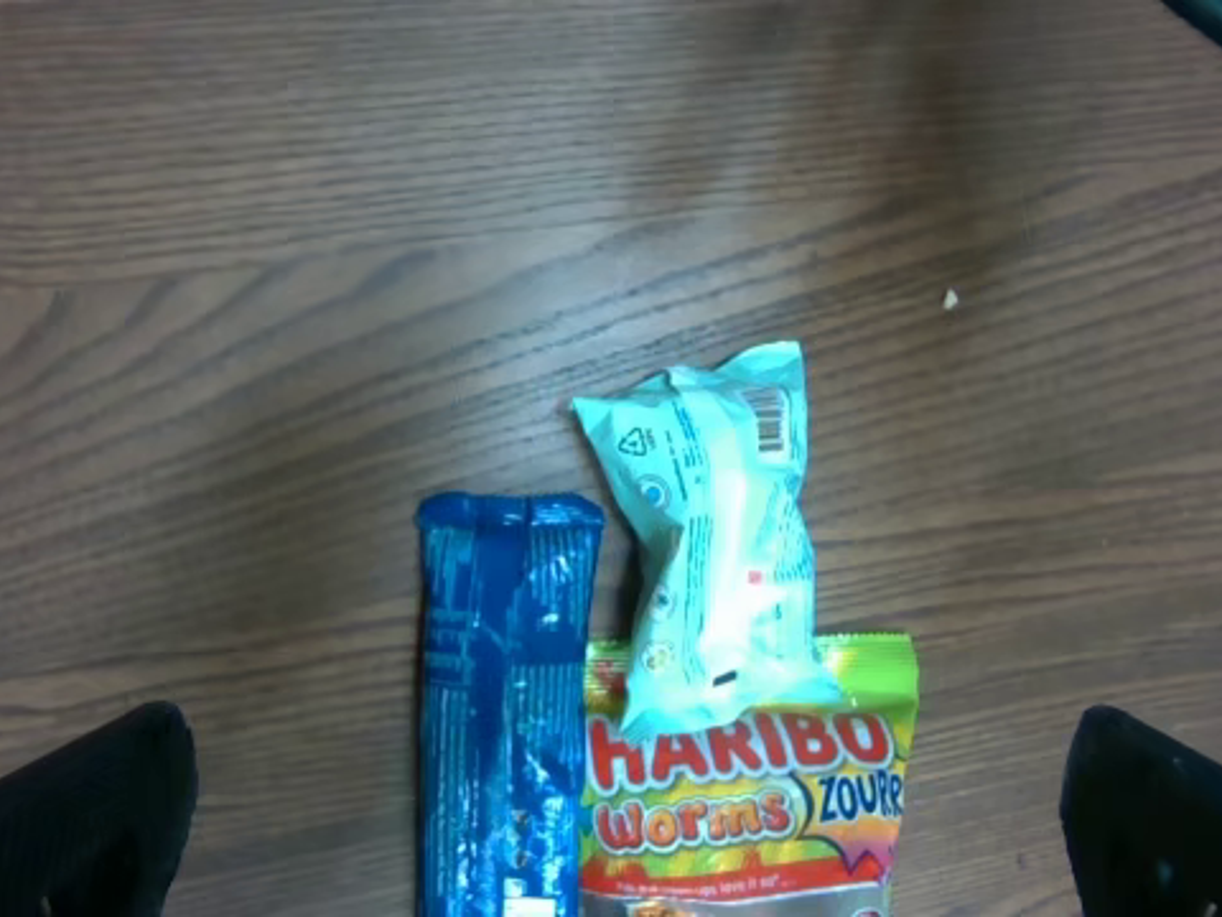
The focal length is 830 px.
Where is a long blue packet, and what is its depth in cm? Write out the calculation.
Location: (507, 546)
Edges: (421, 705), (581, 705)
Apparent size = 581 - 421 = 160 px
Actual size ≈ 5.2 cm
Distance = focal length * actual size / apparent size = 830 * 5.2 / 160 = 27.0 cm
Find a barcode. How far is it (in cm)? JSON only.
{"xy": [762, 398], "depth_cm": 27.8}
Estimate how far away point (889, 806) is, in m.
0.278
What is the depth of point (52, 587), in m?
0.267
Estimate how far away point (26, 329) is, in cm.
26.3
